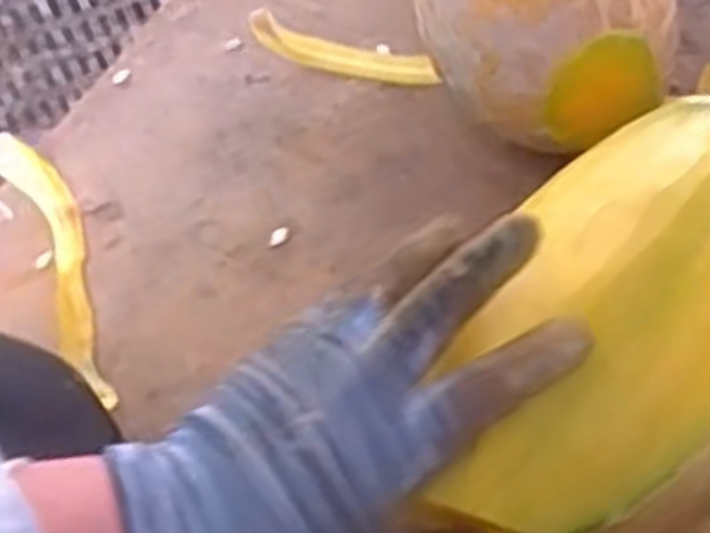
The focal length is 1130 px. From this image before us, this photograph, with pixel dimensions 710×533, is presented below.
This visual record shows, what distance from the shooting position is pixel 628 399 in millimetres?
401

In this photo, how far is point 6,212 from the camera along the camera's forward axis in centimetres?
67.4

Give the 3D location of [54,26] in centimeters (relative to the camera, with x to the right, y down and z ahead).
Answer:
(-26.1, -21.1, 102.3)

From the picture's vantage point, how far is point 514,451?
0.40 meters

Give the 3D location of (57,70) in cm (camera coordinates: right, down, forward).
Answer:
(-26.5, -17.8, 105.6)

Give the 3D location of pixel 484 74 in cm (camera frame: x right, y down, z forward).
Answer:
(6.1, -9.1, 52.7)

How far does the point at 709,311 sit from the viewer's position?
41.1 cm

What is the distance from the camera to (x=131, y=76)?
2.317 feet

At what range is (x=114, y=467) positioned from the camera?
40.2cm

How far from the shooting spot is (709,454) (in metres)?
0.40

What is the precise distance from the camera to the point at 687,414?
0.40m

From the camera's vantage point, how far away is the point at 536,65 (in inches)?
20.10
